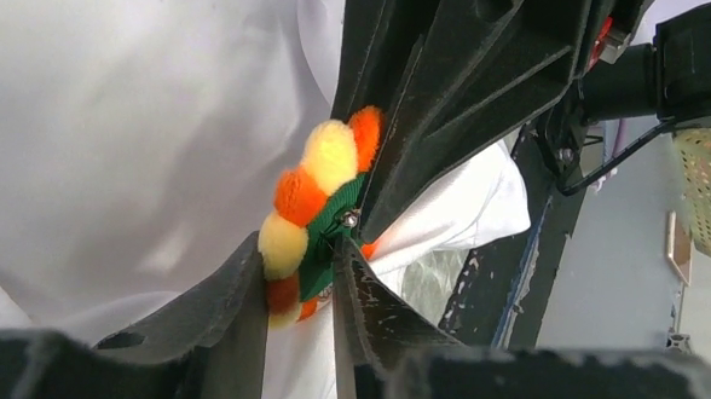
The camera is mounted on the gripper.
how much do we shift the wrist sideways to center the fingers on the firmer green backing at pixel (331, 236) right by 0.8 centimetres
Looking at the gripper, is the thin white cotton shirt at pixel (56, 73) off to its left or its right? left
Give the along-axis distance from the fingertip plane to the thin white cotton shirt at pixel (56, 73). 4.8 centimetres
